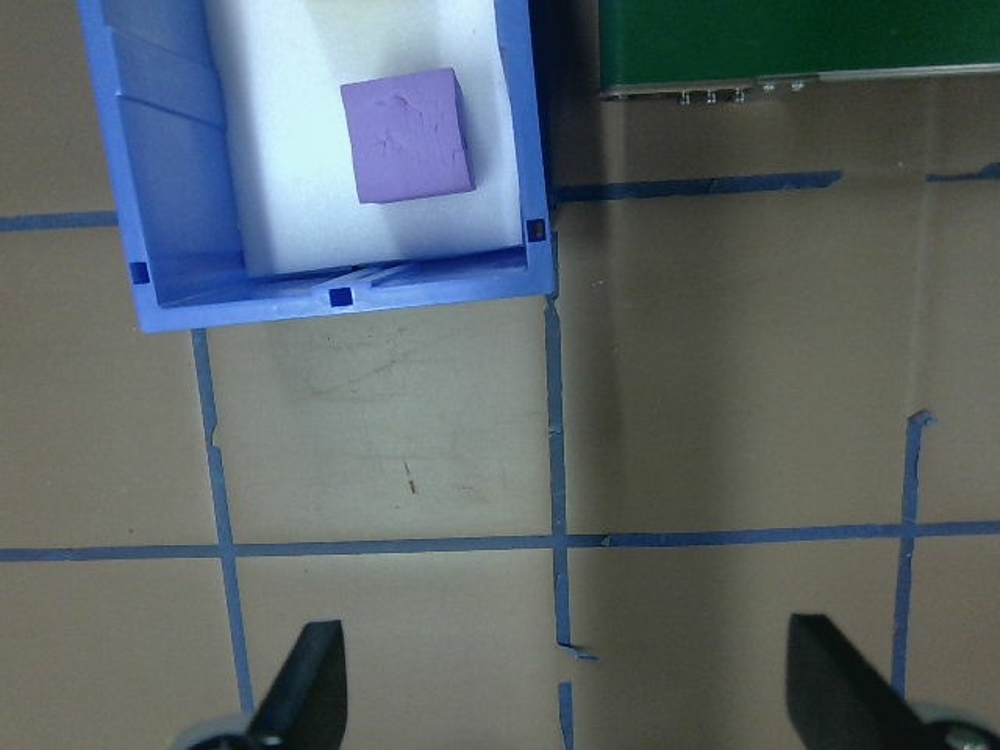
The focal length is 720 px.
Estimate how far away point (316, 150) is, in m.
0.429
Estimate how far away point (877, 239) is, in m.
0.455
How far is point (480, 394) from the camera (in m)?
0.493
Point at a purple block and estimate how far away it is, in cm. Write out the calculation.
Location: (407, 135)
Opposite edges: (398, 76), (417, 199)
Span in the image = √((417 − 398)² + (199 − 76)²) = 124 px
Real span ≈ 6.1 cm
Distance = focal length × real span ÷ span in the image = 720 × 6.1 ÷ 124 = 35.4 cm
